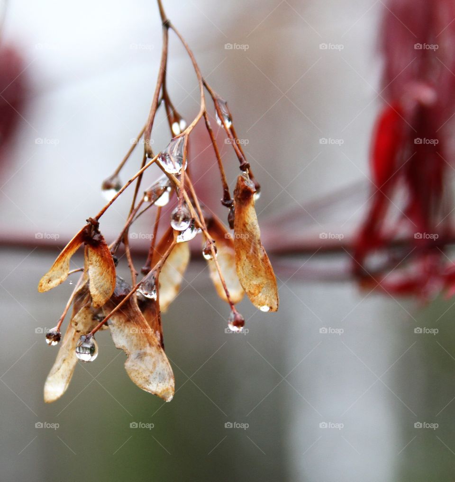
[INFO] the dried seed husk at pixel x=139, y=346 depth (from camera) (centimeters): 9.5
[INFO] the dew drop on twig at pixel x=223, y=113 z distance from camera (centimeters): 10.2
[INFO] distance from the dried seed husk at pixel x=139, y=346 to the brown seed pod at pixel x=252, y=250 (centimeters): 2.0
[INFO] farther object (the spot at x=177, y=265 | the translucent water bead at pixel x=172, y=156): spot at x=177, y=265
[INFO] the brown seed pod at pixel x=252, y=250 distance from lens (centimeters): 9.4
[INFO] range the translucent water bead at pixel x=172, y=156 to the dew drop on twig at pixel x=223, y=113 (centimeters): 1.2
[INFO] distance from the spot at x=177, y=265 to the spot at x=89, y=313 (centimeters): 2.2
